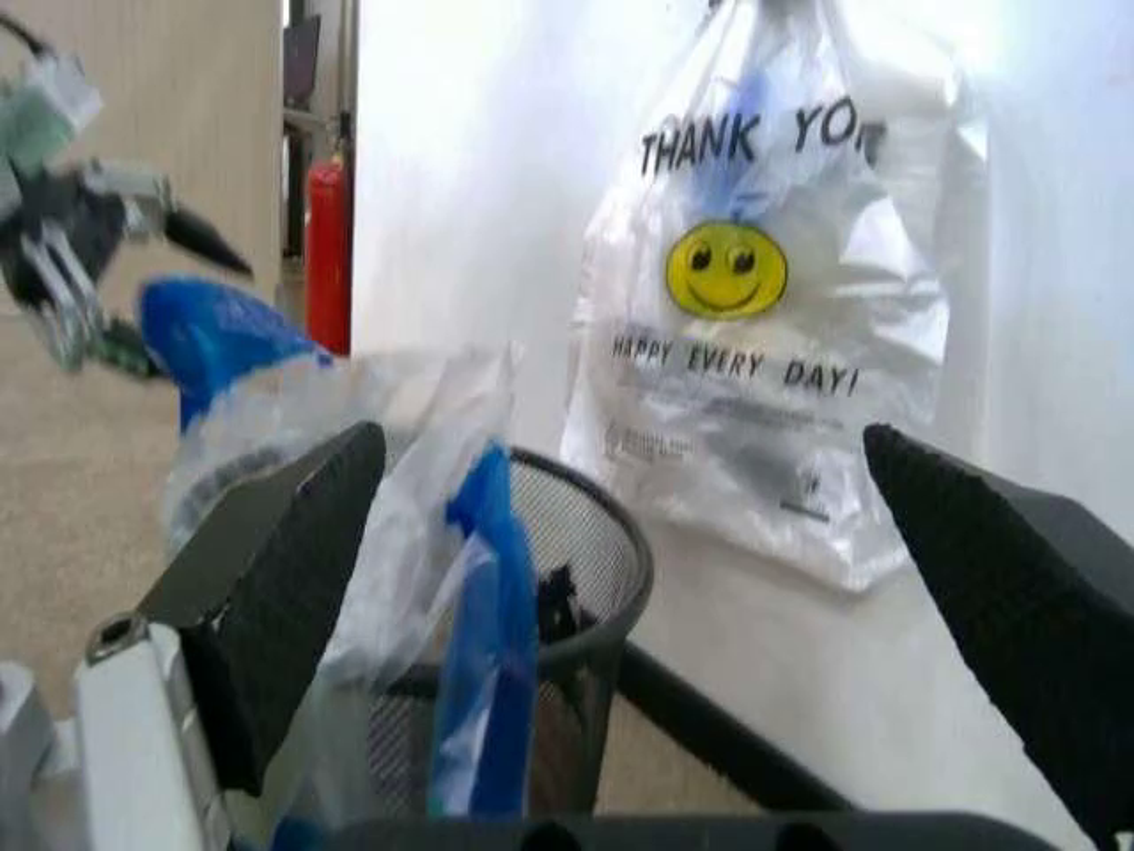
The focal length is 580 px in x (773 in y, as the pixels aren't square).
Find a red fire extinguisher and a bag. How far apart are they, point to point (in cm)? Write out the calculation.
Red fire extinguisher: pixel (328, 202), depth ≈ 107.6 cm
Bag: pixel (762, 314), depth ≈ 44.7 cm
Offset across the image ≈ 63.9 cm
Depth offset = 107.6 - 44.7 = 62.9 cm
Straight-line distance = √(offset across the image² + depth offset²) = √(63.9² + 62.9²) = 89.7 cm
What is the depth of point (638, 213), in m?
0.543
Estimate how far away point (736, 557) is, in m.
0.550
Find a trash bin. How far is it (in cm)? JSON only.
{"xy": [580, 530], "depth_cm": 38.7}
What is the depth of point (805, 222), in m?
0.421
